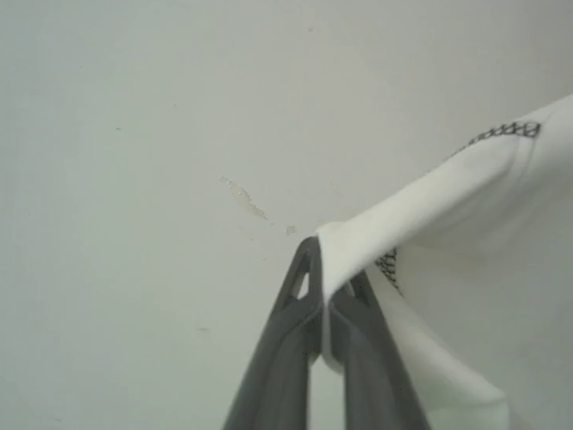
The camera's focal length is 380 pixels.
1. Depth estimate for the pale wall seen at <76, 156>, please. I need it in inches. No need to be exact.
About 17 in.
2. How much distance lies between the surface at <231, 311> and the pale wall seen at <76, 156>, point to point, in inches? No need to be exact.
They're about 9 in apart.
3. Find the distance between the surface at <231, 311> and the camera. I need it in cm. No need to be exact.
Somewhere near 44 cm.
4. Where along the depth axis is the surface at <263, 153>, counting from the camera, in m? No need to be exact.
Maybe 0.46 m.
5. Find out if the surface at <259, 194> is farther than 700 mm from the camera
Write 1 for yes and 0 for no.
0
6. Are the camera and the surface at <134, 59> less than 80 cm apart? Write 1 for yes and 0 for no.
1
